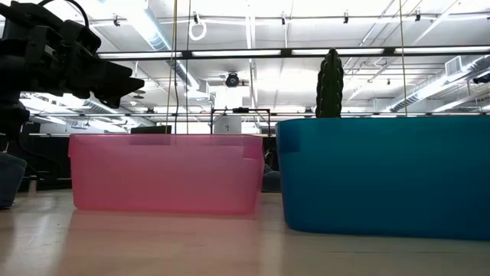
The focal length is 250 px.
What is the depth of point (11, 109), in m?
0.408
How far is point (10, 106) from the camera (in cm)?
40.7
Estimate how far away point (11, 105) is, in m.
0.408
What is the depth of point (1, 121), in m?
0.405
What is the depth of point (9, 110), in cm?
40.6
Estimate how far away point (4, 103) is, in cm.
39.8
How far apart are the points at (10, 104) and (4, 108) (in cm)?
1.2
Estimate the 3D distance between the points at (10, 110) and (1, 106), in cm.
1.5
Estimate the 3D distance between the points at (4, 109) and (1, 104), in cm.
0.8
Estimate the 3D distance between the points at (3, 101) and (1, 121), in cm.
3.4
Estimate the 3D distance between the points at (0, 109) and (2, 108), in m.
0.003
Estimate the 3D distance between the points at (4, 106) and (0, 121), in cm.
2.8
